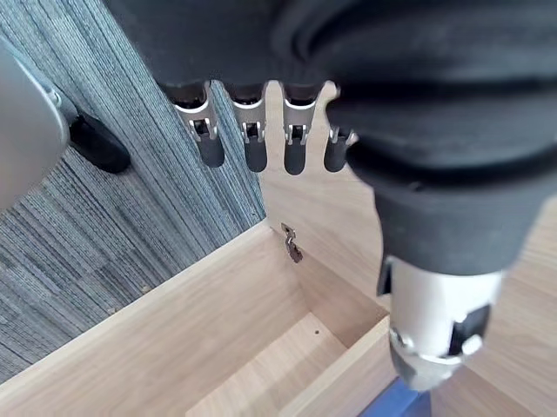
Prompt: depth of pixel (45, 320)
Tell me briefly.
Response: Roughly 21.8 inches.

Prompt: From this vantage point, how far off is pixel (64, 400)? Tell me briefly.
Response: 22.0 inches.

Prompt: Pixel (10, 344) closer than 50 inches to the lens?
Response: Yes.

Prompt: If you stretched a string from pixel (45, 320) straight to pixel (493, 373), how long would it be? Tell me briefly.
Response: Straight line: 30.6 inches.

